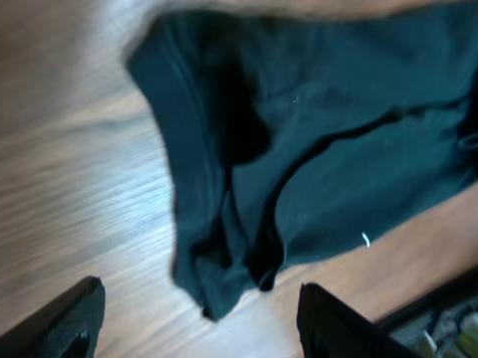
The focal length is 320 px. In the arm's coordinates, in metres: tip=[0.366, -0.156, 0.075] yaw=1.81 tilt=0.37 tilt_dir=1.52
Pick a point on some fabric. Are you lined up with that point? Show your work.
Fabric: at (336, 120)
Going straight down, the gripper lands at: (142, 161)
Offset right in the picture ≈ 0.104 m
Offset up in the picture ≈ 0.015 m
Picture right, in the arm's axes = (cos(yaw), sin(yaw)) = (cos(1.81), sin(1.81)) = (-0.237, 0.972)
Picture up, in the arm's axes = (-sin(yaw), cos(yaw)) = (-0.972, -0.237)
Move = offset right × picture right + offset up × picture up = 0.104 × (-0.237, 0.972) + 0.015 × (-0.972, -0.237) = (-0.039, 0.098) m
New position = tip + move = (0.366, -0.156) + (-0.039, 0.098) = (0.327, -0.058) m
Distance to move = √((-0.039)² + 0.098²) = 0.105 m
Lined up (within 0.02 m)? 0.105 ≥ 0.02, so no
